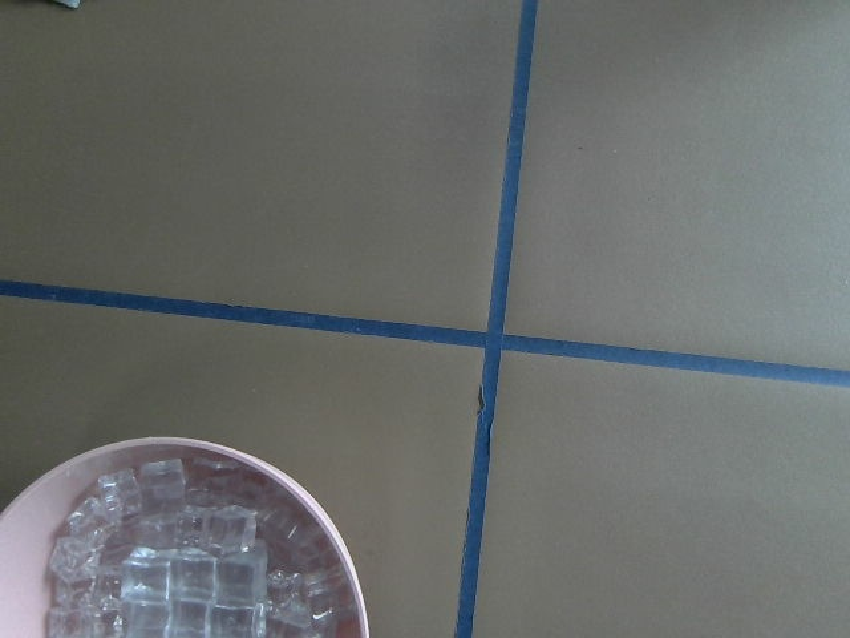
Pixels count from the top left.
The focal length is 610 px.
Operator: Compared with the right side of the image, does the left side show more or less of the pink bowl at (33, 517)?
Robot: more
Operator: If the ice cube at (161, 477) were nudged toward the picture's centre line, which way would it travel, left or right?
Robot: right
